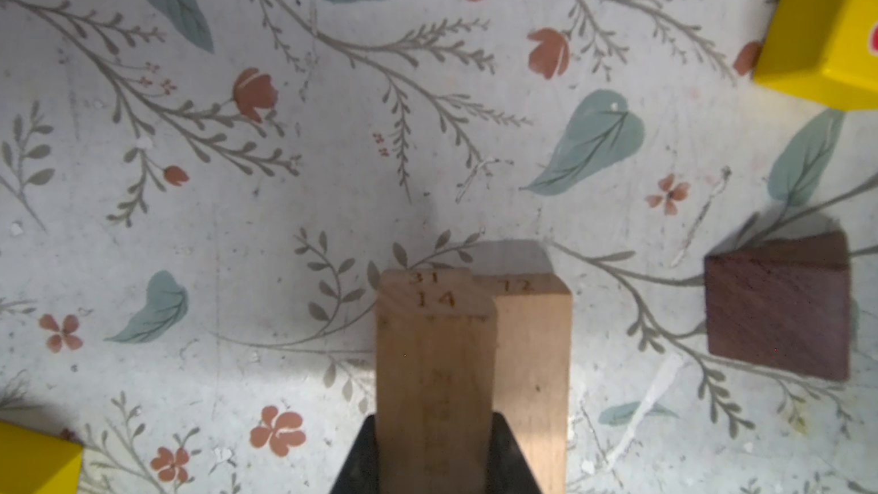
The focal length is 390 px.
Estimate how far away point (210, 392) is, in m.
0.117
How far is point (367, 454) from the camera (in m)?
0.079
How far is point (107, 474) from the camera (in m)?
0.122
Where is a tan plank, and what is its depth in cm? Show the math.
Pixel: (434, 313)
Opposite edges: (376, 414), (491, 414)
Size in the image = 491 - 376 = 115 px
Actual size ~ 2.4 cm
Depth = focal length * actual size / size in the image = 390 * 2.4 / 115 = 8.1 cm
